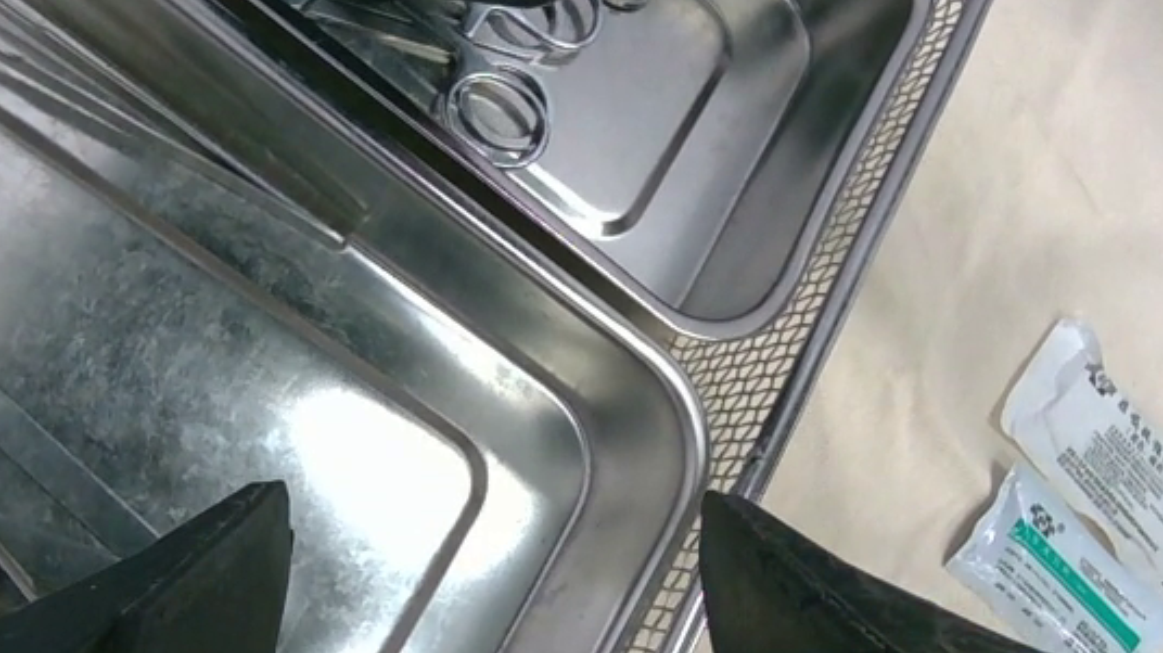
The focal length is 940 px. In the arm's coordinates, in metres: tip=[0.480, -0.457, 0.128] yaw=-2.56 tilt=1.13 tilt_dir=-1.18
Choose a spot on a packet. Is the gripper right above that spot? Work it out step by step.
Packet: pixel (1040, 571)
Going straight down, the gripper lands at: (354, 540)
Offset right in the image ≈ 0.244 m
Offset up in the image ≈ -0.005 m
Image right, in the arm's axes = (cos(yaw), sin(yaw)) = (cos(-2.56), sin(-2.56)) = (-0.836, -0.549)
Image up, in the arm's axes = (-sin(yaw), cos(yaw)) = (0.549, -0.836)
Move = offset right × image right + offset up × image up = 0.244 × (-0.836, -0.549) + (-0.005) × (0.549, -0.836) = (-0.207, -0.130) m
New position = tip + move = (0.480, -0.457) + (-0.207, -0.130) = (0.273, -0.587) m
Distance to move = √((-0.207)² + (-0.130)²) = 0.244 m
Lined up (within 0.02 m)? 0.244 ≥ 0.02, so no
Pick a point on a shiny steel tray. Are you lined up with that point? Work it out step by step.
Shiny steel tray: pixel (313, 339)
Going straight down, the gripper lands at: (354, 540)
Offset right in the image ≈ -0.013 m
Offset up in the image ≈ 0.049 m
Image right, in the arm's axes = (cos(yaw), sin(yaw)) = (cos(-2.56), sin(-2.56)) = (-0.836, -0.549)
Image up, in the arm's axes = (-sin(yaw), cos(yaw)) = (0.549, -0.836)
Move = offset right × image right + offset up × image up = -0.013 × (-0.836, -0.549) + 0.049 × (0.549, -0.836) = (0.038, -0.034) m
New position = tip + move = (0.480, -0.457) + (0.038, -0.034) = (0.518, -0.491) m
Distance to move = √(0.038² + (-0.034)²) = 0.051 m
Lined up (within 0.02 m)? 0.051 ≥ 0.02, so no
